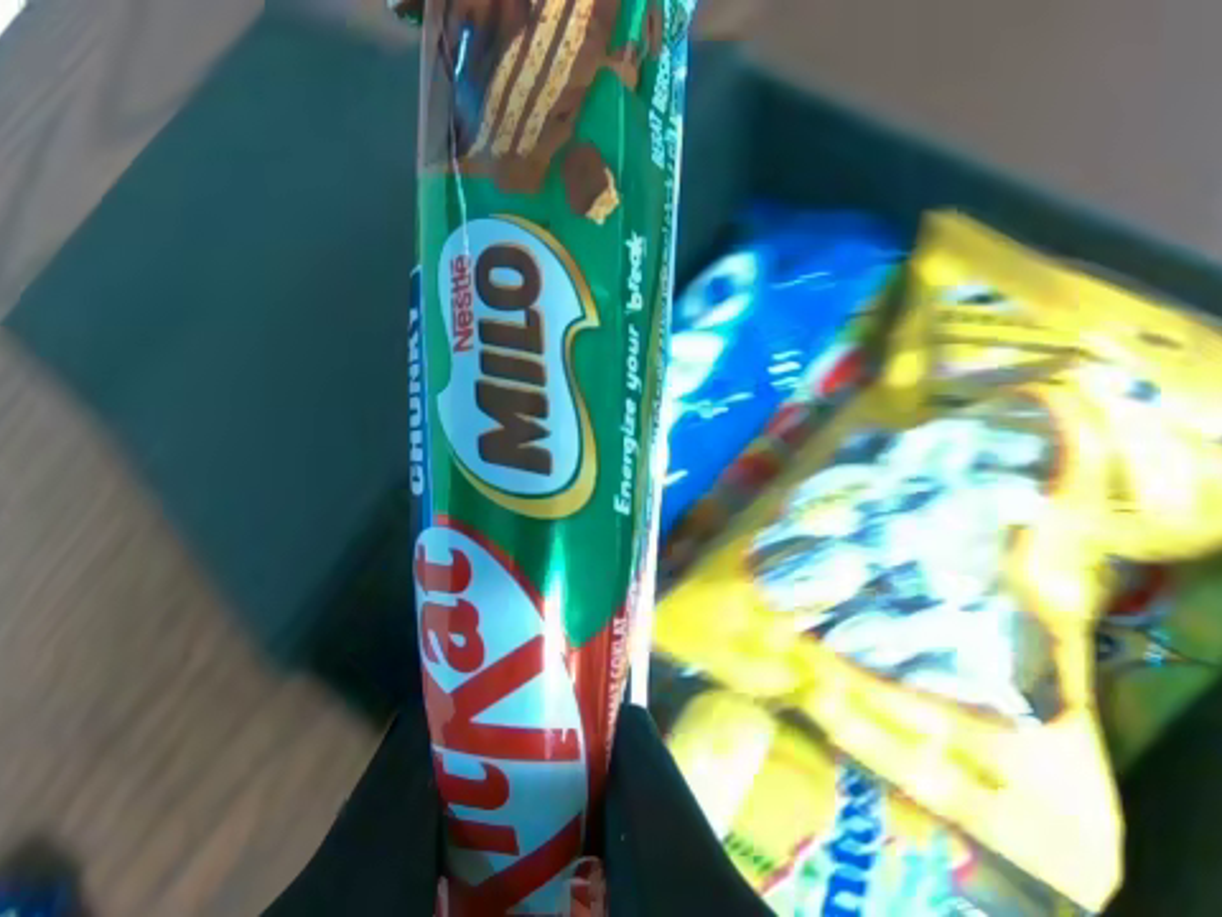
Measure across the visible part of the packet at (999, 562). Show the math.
Real span ≈ 12.4 cm
Edge pixels: (872, 770), (1157, 306)
Span in the image = sqrt((1157 - 872)^2 + (770 - 306)^2) = 545 px
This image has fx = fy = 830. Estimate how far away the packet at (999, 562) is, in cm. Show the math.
Depth = focal length * real span / span in the image = 830 * 12.4 / 545 = 18.9 cm
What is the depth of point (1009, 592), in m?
0.192
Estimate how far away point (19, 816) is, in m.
0.289
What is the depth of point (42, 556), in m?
0.318
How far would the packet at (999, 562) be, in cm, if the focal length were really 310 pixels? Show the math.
Depth = focal length * real span / span in the image = 310 * 12.4 / 545 = 7.1 cm
